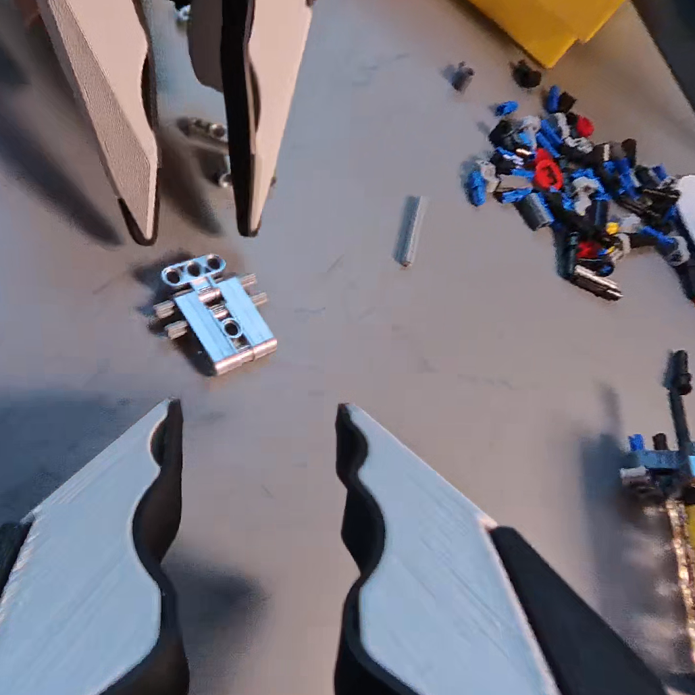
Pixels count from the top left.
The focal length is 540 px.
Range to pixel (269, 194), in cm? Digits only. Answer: 22.9
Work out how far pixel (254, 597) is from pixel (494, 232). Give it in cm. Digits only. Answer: 20.0
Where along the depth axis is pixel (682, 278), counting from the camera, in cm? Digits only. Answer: 32.6
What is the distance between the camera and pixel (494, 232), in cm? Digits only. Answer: 27.8
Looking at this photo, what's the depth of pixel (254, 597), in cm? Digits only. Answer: 14.5
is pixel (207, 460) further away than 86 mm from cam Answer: Yes
